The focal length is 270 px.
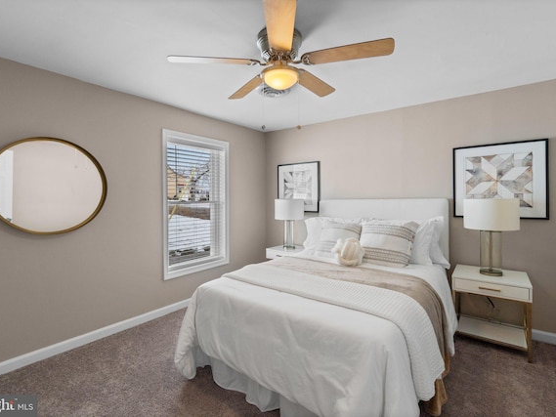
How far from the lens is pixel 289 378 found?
150 centimetres

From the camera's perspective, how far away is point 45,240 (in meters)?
2.37

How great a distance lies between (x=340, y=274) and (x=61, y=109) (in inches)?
110

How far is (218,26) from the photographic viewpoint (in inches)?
68.3

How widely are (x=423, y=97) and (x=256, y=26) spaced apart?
6.75ft

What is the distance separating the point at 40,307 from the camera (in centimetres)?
233

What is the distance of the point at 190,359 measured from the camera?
2.04 m

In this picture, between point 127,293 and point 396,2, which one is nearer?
point 396,2

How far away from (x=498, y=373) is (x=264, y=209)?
339cm

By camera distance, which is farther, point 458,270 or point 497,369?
point 458,270

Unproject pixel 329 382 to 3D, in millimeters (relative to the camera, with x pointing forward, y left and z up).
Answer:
(1359, -260, -873)

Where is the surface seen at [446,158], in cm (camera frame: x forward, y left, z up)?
(295, -185, 55)

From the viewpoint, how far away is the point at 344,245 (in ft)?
8.25

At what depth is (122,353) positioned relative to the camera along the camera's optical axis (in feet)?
8.00

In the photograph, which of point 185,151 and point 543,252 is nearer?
point 543,252

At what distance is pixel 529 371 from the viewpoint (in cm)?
208

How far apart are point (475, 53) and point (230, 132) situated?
2.90 metres

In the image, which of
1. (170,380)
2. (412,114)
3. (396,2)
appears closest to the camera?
(396,2)

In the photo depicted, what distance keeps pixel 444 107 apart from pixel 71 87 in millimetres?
3704

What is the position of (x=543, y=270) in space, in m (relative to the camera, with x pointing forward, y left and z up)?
(2.48, -2.47, -0.57)

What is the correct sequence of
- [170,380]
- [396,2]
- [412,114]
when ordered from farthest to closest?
[412,114] > [170,380] > [396,2]

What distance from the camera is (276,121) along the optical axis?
3.87 m

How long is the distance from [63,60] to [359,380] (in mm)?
2994
